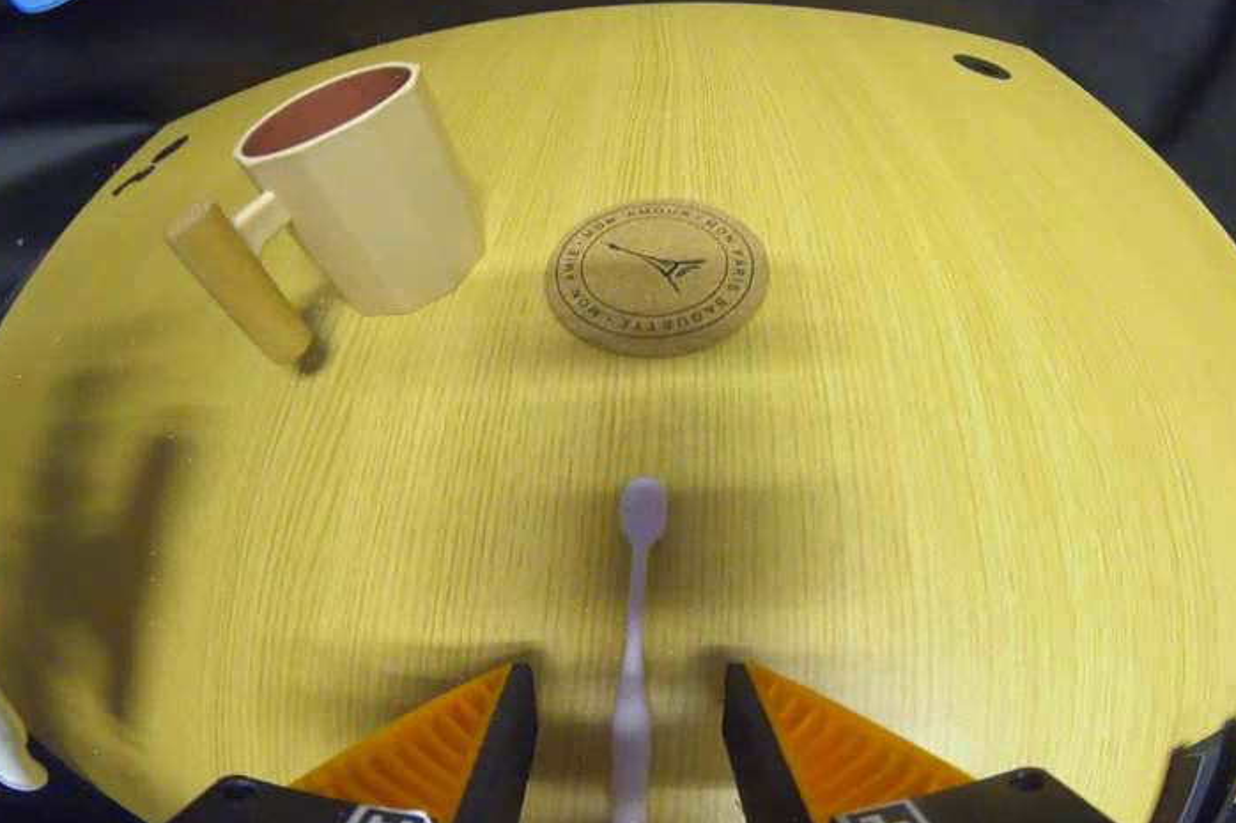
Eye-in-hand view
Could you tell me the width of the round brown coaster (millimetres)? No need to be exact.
96mm

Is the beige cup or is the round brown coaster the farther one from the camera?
the round brown coaster

